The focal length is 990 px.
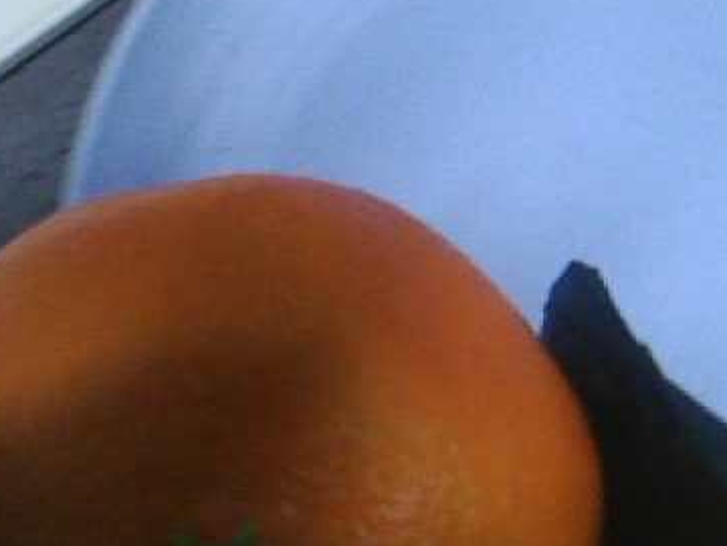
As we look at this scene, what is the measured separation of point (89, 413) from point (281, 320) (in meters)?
0.017

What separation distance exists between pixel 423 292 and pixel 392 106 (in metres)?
0.124

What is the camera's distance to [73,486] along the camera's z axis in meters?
0.079

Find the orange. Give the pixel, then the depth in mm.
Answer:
(249, 435), 80 mm

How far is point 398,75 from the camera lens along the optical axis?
0.694ft

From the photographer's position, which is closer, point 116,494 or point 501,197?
point 116,494

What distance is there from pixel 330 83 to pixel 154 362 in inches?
5.37

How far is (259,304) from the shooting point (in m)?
0.085

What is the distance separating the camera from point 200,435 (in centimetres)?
7.9

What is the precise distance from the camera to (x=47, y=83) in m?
0.208

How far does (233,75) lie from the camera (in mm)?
202

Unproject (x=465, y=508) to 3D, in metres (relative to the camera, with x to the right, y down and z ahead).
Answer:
(0.008, 0.018, 0.083)

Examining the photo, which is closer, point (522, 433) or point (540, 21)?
point (522, 433)

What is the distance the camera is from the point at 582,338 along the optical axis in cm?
10.7

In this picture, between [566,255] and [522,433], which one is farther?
[566,255]

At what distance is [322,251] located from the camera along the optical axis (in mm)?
90

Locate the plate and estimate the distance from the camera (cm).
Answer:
(528, 71), 21.6 cm

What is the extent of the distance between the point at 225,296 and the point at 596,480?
41 millimetres

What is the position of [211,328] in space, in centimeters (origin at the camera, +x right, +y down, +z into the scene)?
(-1.3, 0.5, 8.3)
